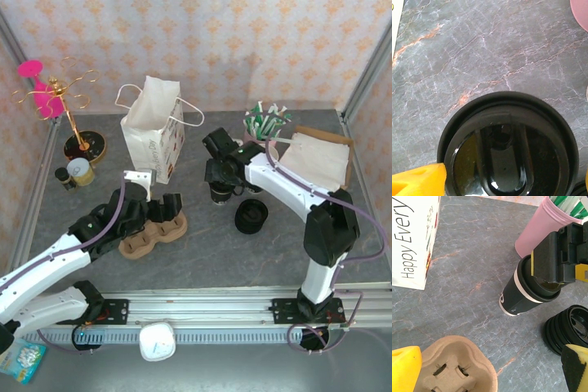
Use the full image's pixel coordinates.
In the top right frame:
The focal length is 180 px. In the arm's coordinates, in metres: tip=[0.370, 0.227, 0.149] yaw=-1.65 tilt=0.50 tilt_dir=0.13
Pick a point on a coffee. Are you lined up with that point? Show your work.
Coffee: at (507, 155)
Spot straight below the gripper: (517, 170)
Gap right in the picture: about -0.006 m
Gap up in the picture: about 0.009 m
Picture right, in the arm's axes = (cos(yaw), sin(yaw)) = (cos(-1.65), sin(-1.65)) = (-0.079, -0.997)
Picture up, in the arm's axes = (-sin(yaw), cos(yaw)) = (0.997, -0.079)
Move = gap right * picture right + gap up * picture up = -0.006 * (-0.079, -0.997) + 0.009 * (0.997, -0.079) = (0.009, 0.005) m
Target = tip + move = (0.370, 0.227) + (0.009, 0.005) = (0.379, 0.232) m
Distance to move = sqrt(0.009^2 + 0.005^2) = 0.010 m
Lined up (within 0.02 m)? 0.010 < 0.02, so yes
